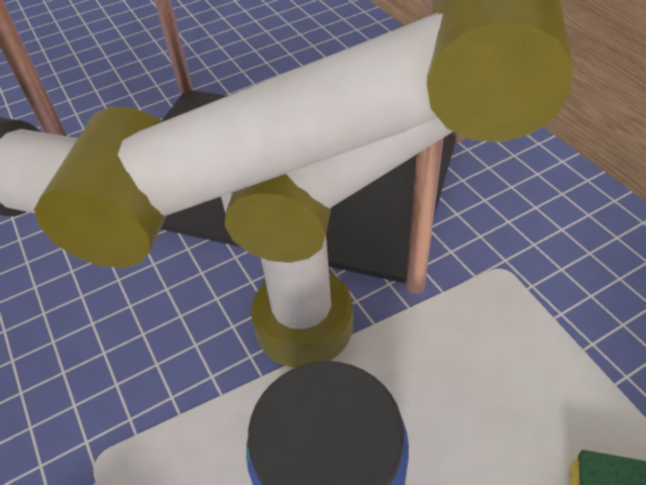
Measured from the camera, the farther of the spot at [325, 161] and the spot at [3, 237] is the spot at [3, 237].
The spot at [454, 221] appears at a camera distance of 59.0 cm.
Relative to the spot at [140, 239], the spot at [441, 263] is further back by 23.0 cm.
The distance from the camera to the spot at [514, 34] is 25.3 cm.
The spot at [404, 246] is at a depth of 56.2 cm.
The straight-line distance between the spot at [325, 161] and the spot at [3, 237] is 42.2 cm.
